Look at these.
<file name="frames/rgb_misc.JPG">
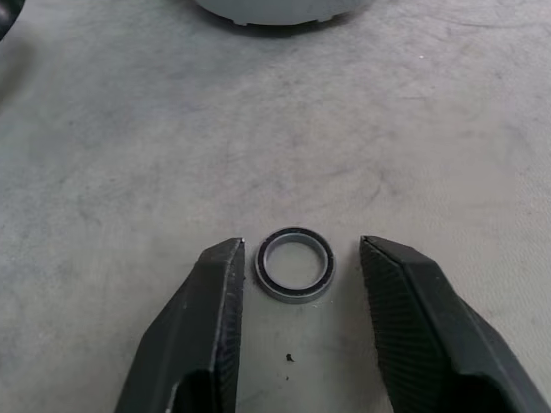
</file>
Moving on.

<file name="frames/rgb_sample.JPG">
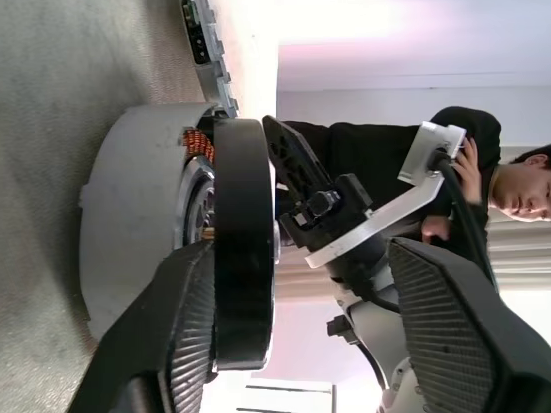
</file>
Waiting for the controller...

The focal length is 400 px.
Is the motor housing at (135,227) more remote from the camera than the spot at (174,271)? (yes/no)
Yes.
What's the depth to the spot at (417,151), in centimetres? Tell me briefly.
Roughly 24.9 centimetres from the viewpoint.
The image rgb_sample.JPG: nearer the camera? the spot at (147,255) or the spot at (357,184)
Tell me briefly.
The spot at (147,255) is nearer the lens.
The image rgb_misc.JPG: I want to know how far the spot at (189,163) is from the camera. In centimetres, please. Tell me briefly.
Maybe 12.0 centimetres.
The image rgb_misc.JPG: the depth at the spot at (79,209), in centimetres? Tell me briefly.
Its depth is about 11.1 centimetres.
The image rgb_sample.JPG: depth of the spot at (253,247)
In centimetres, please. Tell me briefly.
Somewhere near 10.6 centimetres.
